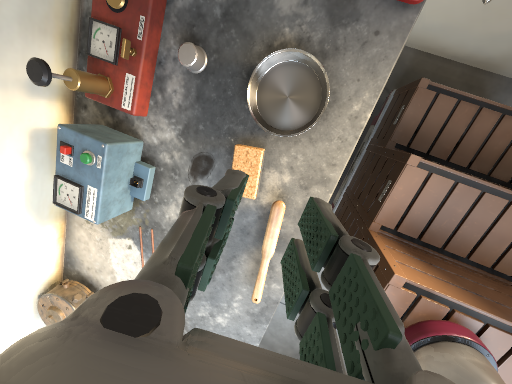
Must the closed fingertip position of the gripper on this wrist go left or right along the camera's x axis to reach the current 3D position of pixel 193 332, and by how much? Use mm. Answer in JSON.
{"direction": "left", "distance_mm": 16}

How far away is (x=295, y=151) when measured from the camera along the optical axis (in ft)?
1.566

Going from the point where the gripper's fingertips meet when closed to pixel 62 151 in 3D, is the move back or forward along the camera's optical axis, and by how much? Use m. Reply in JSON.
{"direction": "forward", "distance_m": 0.322}

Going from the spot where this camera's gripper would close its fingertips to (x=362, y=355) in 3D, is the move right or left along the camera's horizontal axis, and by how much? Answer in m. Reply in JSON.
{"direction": "right", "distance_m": 0.022}

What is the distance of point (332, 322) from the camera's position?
0.094 metres

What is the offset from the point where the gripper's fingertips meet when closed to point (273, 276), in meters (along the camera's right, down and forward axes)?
(0.039, 0.188, 0.441)

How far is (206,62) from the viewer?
467 millimetres

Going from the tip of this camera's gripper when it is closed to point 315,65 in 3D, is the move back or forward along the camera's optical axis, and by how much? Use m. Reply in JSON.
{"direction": "forward", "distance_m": 0.276}

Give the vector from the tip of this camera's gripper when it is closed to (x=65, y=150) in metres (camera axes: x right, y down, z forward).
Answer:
(-0.382, -0.106, 0.321)

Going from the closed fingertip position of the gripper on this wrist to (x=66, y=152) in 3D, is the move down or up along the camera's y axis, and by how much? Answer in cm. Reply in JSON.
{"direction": "up", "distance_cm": 10.2}

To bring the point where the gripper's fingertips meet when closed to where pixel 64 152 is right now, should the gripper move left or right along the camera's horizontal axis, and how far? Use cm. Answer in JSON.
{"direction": "left", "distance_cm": 38.4}

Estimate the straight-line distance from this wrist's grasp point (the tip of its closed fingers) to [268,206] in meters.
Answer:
0.396

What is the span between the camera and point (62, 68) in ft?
1.671

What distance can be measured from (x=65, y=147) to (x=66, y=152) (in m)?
0.010

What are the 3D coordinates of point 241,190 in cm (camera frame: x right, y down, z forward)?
(-0.7, -0.1, 11.0)

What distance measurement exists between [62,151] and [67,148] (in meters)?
0.011

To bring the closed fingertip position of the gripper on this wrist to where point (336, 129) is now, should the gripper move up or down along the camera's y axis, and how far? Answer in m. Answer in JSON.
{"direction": "up", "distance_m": 0.148}

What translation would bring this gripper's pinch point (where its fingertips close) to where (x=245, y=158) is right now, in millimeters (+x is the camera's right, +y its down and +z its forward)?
(-27, -94, 348)

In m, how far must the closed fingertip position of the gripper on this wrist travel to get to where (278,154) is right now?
0.377
